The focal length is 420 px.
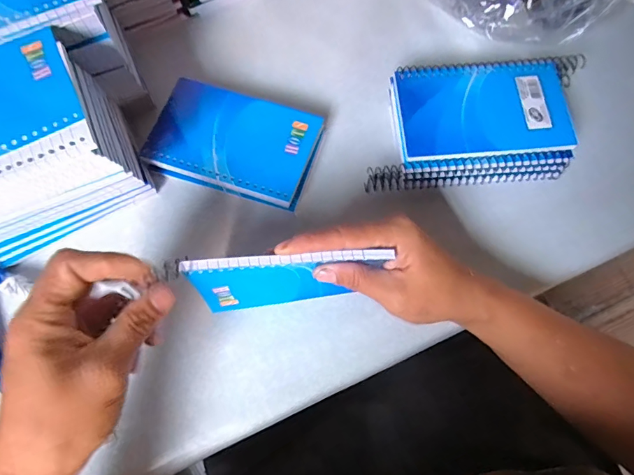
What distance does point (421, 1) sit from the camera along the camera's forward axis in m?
0.402

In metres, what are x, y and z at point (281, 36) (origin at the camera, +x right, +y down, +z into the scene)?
(-0.034, -0.193, 0.404)

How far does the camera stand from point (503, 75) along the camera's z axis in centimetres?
34.7

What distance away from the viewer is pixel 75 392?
0.670ft

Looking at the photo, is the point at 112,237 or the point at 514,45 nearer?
the point at 112,237

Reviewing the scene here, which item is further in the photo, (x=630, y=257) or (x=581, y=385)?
(x=630, y=257)

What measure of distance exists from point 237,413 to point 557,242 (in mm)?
279

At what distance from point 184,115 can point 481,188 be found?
0.255 meters

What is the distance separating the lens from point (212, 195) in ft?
1.156

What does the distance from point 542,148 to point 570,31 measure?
125 mm

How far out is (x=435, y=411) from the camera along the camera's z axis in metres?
0.395

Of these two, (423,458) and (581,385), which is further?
(423,458)

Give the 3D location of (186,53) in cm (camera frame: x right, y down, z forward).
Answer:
(-12.2, -17.3, 39.6)

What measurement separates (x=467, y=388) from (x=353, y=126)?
264 mm

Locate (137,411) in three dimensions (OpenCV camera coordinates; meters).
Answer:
(-0.129, 0.125, 0.301)

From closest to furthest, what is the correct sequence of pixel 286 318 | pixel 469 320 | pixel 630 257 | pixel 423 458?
1. pixel 469 320
2. pixel 286 318
3. pixel 423 458
4. pixel 630 257

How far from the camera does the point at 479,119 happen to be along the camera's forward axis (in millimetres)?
333

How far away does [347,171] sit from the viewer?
0.358m

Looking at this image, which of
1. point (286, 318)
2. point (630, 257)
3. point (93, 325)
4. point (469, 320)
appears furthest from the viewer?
point (630, 257)

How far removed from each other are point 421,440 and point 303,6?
0.429 m

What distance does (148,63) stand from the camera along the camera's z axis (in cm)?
39.0

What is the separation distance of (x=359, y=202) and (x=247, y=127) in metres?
0.111

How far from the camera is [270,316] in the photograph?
12.66 inches
